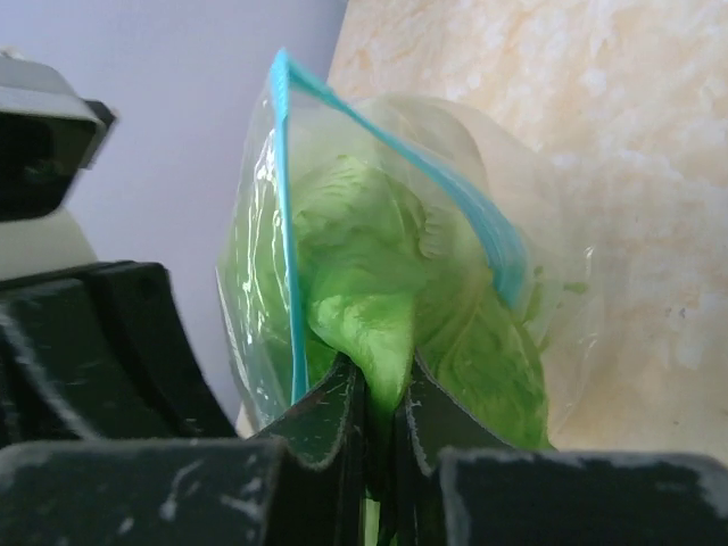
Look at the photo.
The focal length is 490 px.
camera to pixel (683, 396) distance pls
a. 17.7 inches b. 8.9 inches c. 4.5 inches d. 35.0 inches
b

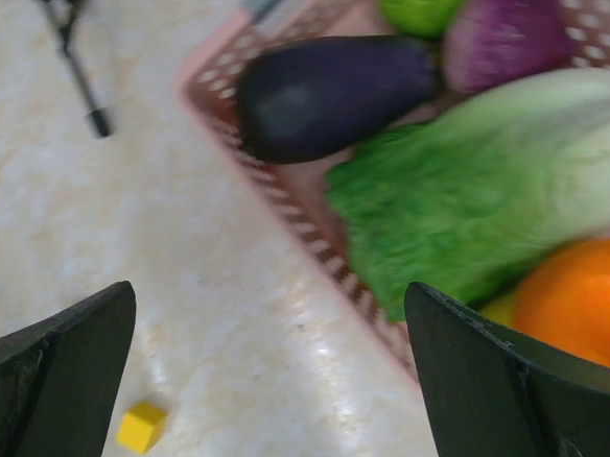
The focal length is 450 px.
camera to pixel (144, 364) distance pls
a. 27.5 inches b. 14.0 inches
b

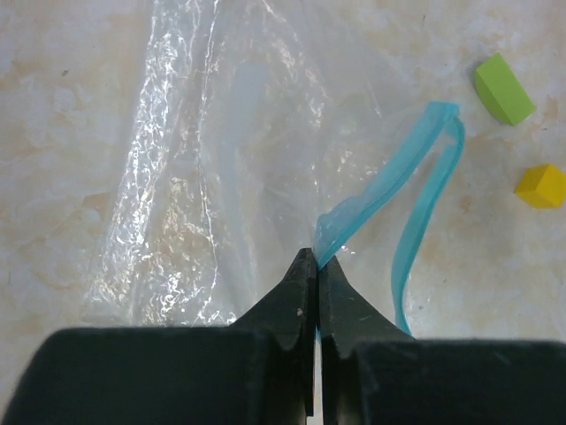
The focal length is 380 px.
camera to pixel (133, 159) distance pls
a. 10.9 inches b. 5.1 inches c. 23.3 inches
a

